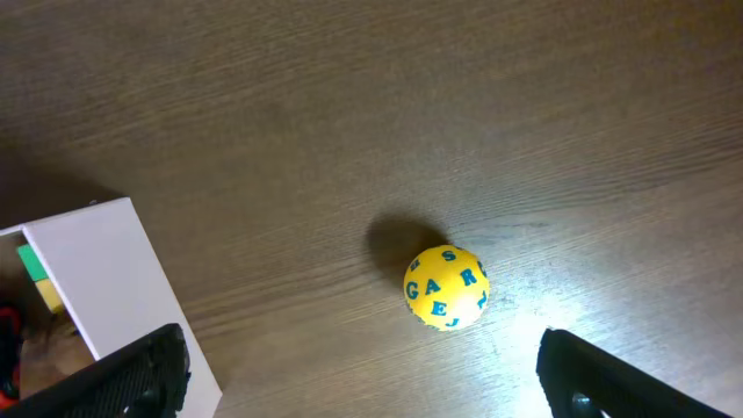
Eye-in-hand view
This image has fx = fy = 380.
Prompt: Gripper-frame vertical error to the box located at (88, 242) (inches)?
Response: Down: 2.0 inches.

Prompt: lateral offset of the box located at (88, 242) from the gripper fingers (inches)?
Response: Left: 7.3 inches.

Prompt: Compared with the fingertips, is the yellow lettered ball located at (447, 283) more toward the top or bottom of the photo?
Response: Top.

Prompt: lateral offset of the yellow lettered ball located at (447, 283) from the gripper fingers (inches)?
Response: Right: 2.2 inches.

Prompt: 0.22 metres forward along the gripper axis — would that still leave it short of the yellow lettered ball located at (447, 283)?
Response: No.

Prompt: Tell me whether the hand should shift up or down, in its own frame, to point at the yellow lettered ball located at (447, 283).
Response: Down.

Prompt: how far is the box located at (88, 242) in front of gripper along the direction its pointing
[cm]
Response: Around 14.1 centimetres.

